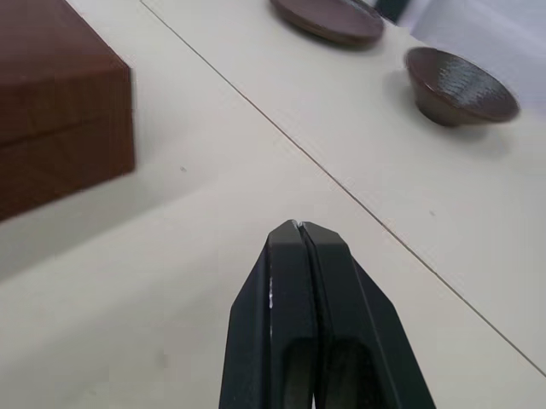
As for the box near [50, 111] and point [491, 91], the farther away is point [491, 91].
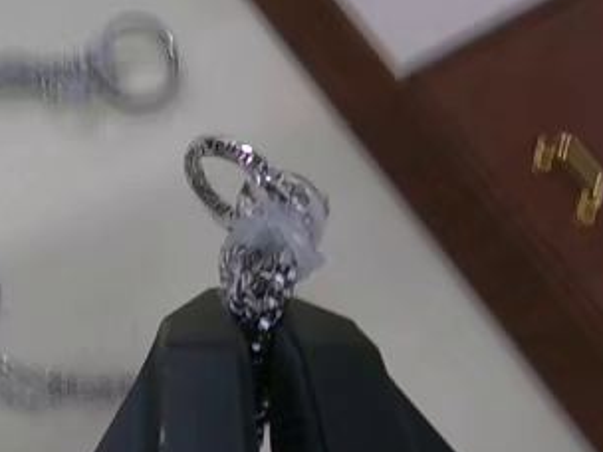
As for point [274, 345] and point [155, 84], the farther away is point [155, 84].
